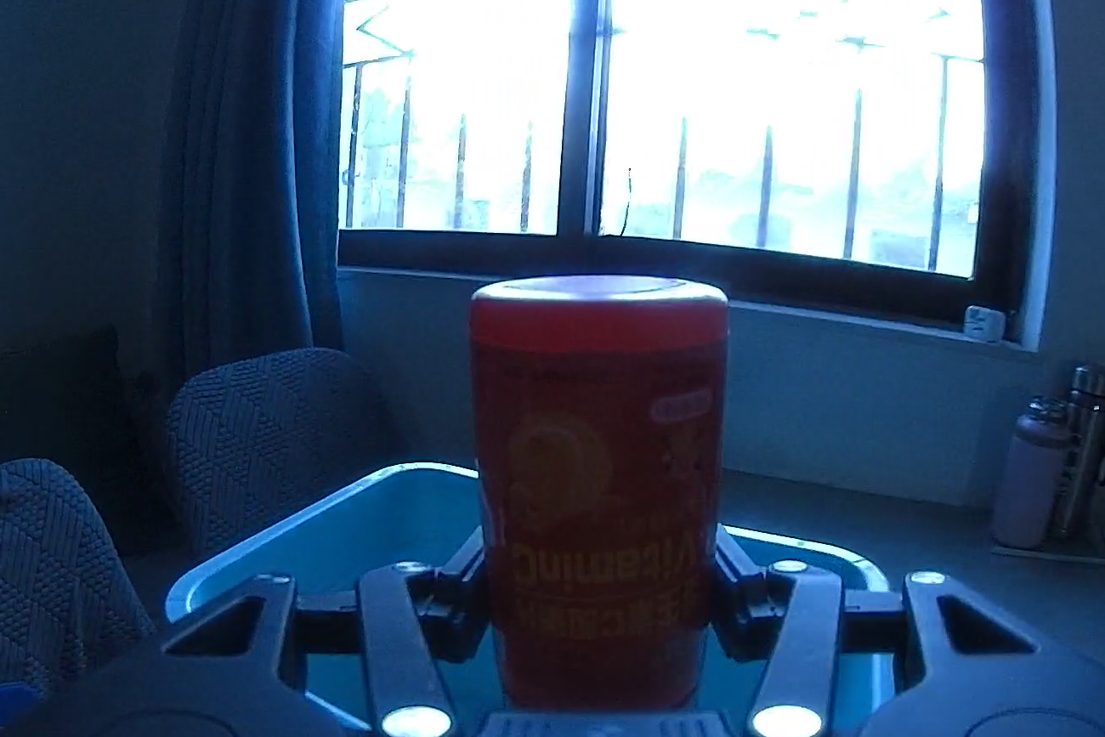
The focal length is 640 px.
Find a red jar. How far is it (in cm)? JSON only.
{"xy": [597, 376], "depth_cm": 8.4}
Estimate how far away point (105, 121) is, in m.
1.029
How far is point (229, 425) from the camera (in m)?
0.768
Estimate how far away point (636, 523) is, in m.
0.091
